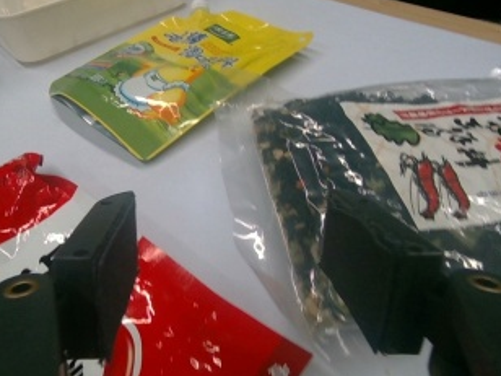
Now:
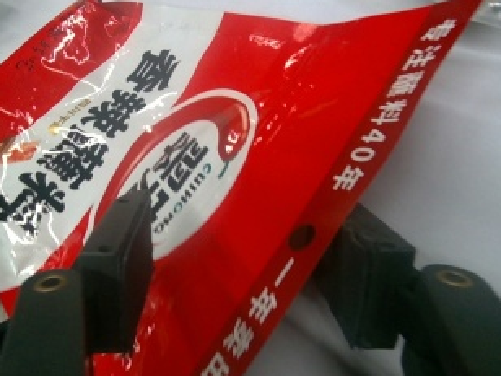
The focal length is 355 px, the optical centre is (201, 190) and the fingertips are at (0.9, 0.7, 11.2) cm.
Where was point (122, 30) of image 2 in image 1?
[51, 202]
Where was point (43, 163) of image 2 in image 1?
out of view
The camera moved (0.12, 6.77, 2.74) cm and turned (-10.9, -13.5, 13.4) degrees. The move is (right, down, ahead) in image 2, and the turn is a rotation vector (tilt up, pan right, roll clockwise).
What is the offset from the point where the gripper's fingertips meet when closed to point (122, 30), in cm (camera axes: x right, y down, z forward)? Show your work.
In image 1: (51, 202)
Lens distortion: small
With the camera's turn undone = (51, 202) rotated by (10.9, 13.5, -13.4) degrees = (140, 159)
Shift in y = 159 - 30 = 129 px
Pixels from centre = 159 - 190 = -31 px
Depth = (focal length * move down - pixels from centre * move ahead) / shift = (355 * 6.77 - (-31) * 2.74) / 129 = (2403.35 - (-84.94)) / 129 = 2488.29 / 129 = 19.3 cm
Right of the camera = (x - centre x) * depth / focal length = (122 - 201) * 19.3 / 355 = -4.3 cm
Down from the camera = (y - centre y) * depth / focal length = (30 - 190) * 19.3 / 355 = -8.7 cm
From the fingertips = (right, down, depth) - fingertips = (-4.3, -8.7, 19.3) - (0.9, 0.7, 11.2) = (-5.2, -9.4, 8.1) cm
Would the fingertips close on that exact spot? no
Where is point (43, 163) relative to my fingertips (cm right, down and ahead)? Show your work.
In image 1: out of view, so can't triangulate
Depth ~ 16.5 cm
Right of the camera = (x - centre x) * depth / focal length = (43 - 201) * 16.5 / 355 = -7.3 cm
Down from the camera = (y - centre y) * depth / focal length = (163 - 190) * 16.5 / 355 = -1.3 cm
From the fingertips = (right, down, depth) - fingertips = (-7.3, -1.3, 16.5) - (0.9, 0.7, 11.2) = (-8.2, -2.0, 5.3) cm
Would the fingertips close on that exact spot? no
